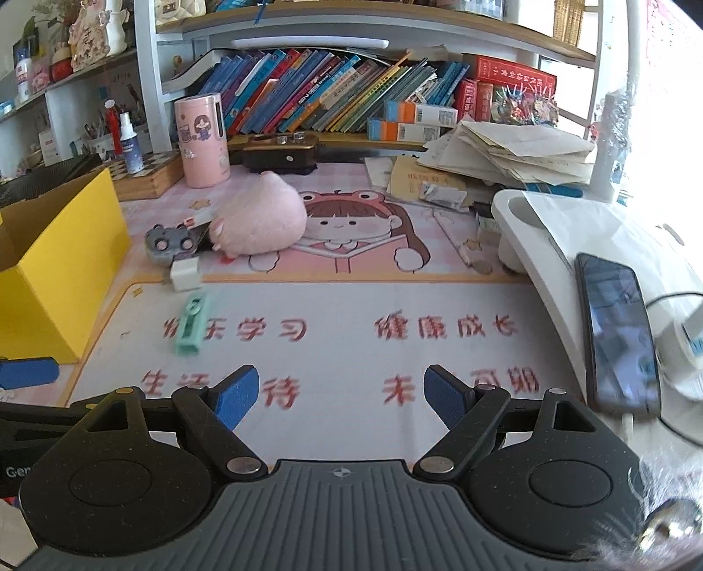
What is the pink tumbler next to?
The pink tumbler is next to a wooden box with a checkered top.
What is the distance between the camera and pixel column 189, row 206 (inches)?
~18.5 inches.
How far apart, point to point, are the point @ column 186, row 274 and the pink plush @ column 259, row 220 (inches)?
~3.7 inches.
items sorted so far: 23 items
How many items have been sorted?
23 items
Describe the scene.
A desk is covered by a pale mat with a cartoon girl and red Chinese characters on it. A pink plush-looking object, a pink tumbler and a yellow box sit on the desk, with a row of books behind them. A dark gripper is in the foreground, and a phone is on a white surface at the right.
